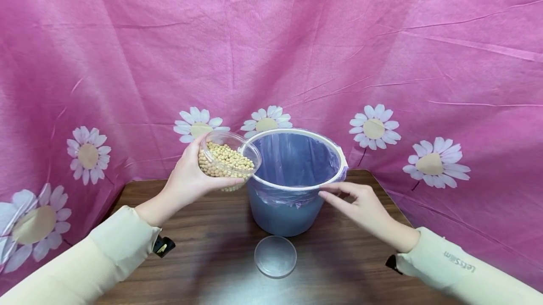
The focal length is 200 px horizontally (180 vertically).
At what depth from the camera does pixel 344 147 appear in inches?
31.48

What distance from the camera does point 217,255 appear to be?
0.543 metres

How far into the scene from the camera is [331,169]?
511 mm

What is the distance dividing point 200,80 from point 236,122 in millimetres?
171

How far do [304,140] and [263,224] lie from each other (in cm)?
31.1

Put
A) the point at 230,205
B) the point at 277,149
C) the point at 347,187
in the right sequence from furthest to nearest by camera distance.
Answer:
the point at 230,205
the point at 277,149
the point at 347,187

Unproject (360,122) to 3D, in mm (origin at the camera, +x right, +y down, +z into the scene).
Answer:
(338, -124, 712)

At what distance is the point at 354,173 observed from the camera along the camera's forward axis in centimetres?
83.9

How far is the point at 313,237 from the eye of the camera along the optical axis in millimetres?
589

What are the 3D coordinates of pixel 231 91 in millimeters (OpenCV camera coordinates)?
(-104, -197, 563)

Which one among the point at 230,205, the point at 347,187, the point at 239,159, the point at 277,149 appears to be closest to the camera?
the point at 347,187

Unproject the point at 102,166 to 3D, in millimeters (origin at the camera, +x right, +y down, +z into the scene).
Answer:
(-516, 46, 612)

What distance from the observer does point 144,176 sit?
0.769 m

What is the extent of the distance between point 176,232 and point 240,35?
638mm

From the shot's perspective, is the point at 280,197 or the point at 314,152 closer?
the point at 280,197

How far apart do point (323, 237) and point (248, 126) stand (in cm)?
46.3

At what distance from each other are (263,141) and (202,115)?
21.5 cm

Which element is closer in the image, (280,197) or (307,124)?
(280,197)

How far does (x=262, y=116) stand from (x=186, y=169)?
41.8 centimetres

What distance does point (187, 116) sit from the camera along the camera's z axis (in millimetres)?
617

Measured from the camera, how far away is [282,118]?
68.7 centimetres

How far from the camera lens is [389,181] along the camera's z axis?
2.519 feet
